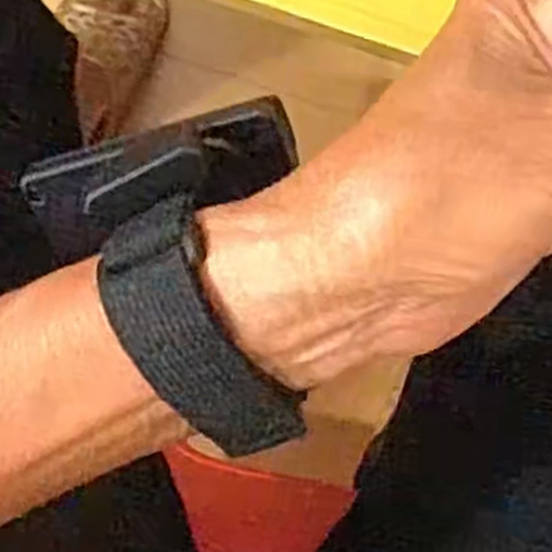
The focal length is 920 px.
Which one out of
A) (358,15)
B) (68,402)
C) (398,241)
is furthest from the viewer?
(358,15)

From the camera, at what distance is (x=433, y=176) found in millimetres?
191

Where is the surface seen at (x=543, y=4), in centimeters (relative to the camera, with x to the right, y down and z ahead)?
(6.2, -6.3, 21.0)

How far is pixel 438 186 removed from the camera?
0.625ft

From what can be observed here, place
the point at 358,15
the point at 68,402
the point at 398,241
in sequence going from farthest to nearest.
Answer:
the point at 358,15 > the point at 68,402 > the point at 398,241

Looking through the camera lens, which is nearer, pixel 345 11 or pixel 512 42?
pixel 512 42

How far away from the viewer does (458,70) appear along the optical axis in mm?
202

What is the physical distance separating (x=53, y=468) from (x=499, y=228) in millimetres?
126

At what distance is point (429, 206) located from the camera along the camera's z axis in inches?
7.52

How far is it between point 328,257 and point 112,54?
594mm

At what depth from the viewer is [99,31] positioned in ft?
2.456

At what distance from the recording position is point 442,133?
0.630 ft

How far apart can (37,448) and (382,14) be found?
0.157 metres

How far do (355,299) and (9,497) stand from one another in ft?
0.358

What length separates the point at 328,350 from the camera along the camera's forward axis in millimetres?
215

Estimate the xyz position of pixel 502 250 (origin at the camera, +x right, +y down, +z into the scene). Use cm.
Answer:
(4.9, -0.6, 19.6)

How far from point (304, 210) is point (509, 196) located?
4.4 cm

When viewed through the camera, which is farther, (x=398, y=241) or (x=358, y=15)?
(x=358, y=15)

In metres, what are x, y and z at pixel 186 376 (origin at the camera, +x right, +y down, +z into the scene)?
(-0.020, 0.023, 0.212)

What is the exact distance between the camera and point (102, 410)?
0.225m

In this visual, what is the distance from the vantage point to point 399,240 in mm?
193
